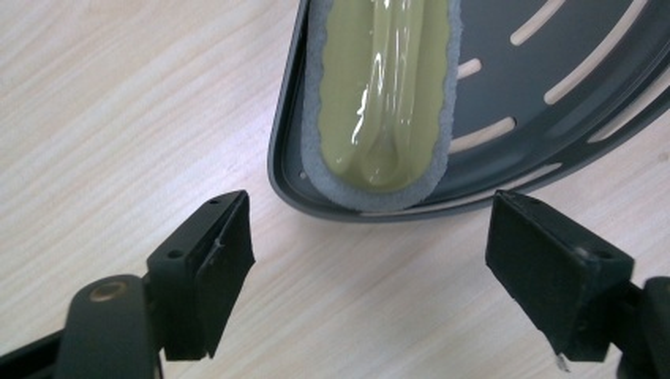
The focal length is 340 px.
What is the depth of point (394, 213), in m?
0.175
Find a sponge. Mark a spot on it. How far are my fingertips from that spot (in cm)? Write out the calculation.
Where the fingertips would meet: pixel (364, 212), depth ≈ 11.4 cm
Sponge: pixel (383, 43), depth ≈ 15.5 cm
Ahead = object depth − fingertip depth = 15.5 − 11.4 = 4.1 cm
Right of the fingertips ≈ 1.2 cm
Down from the fingertips ≈ -7.4 cm
Straight-line distance = √(ahead² + right² + down²) = √(4.1² + 1.2² + (-7.4)²) = 8.5 cm
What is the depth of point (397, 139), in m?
0.159
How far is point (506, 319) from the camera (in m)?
0.216
